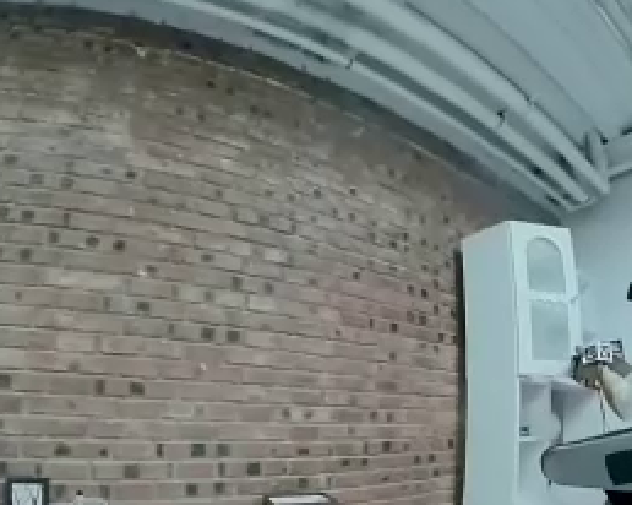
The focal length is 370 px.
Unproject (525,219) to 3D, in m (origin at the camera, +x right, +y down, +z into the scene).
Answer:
(1.276, -0.267, 2.233)

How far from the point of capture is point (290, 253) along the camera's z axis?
4.198 ft

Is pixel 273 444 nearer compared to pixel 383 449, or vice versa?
pixel 273 444

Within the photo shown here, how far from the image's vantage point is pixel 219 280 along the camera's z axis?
1.12 m

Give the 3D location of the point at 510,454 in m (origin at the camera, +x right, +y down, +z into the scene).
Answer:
(0.747, 0.693, 1.141)

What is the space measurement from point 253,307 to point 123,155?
0.62m

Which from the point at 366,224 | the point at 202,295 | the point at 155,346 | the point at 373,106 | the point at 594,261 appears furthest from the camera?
the point at 594,261

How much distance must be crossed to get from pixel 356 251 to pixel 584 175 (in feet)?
5.20

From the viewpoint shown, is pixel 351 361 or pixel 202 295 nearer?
pixel 202 295

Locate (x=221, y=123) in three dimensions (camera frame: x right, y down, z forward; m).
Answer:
(-0.319, -0.461, 1.338)

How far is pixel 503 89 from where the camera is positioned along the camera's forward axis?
162.2cm

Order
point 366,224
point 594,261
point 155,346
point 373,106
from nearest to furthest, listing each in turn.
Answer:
point 155,346 < point 366,224 < point 373,106 < point 594,261

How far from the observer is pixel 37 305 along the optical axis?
0.84 m

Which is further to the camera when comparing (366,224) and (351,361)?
(366,224)

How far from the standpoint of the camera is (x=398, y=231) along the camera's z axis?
1581 millimetres

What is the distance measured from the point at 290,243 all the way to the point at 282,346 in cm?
35.6

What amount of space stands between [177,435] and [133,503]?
229 mm

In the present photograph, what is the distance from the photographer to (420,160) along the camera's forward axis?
183.2 centimetres

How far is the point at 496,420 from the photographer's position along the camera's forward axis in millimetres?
1249

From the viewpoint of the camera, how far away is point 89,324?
89.0 cm

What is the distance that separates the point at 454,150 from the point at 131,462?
205.3cm

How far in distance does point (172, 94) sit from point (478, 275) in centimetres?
135.8

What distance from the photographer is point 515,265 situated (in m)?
1.41
